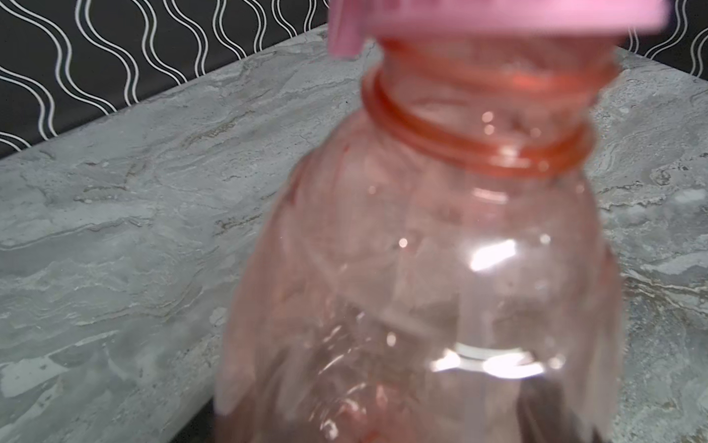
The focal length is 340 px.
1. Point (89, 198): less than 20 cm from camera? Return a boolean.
False
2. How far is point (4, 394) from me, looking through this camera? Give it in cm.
22.5
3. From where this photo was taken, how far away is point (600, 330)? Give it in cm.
21.2
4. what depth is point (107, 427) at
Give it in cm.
21.0
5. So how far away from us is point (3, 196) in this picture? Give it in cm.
31.7
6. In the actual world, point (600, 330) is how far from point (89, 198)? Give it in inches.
15.9
